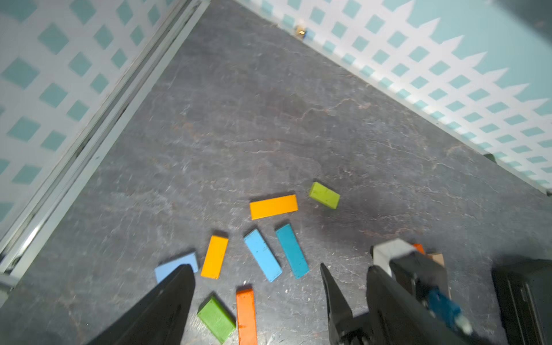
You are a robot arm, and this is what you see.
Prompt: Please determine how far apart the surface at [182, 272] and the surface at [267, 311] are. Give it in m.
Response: 0.318 m

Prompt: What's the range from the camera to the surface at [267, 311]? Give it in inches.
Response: 13.4 in

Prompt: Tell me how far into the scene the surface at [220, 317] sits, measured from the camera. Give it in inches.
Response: 12.2 in

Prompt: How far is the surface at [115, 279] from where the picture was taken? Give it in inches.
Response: 11.7 in

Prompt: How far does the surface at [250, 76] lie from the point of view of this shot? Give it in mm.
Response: 418 mm

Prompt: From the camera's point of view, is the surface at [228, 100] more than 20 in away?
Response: no

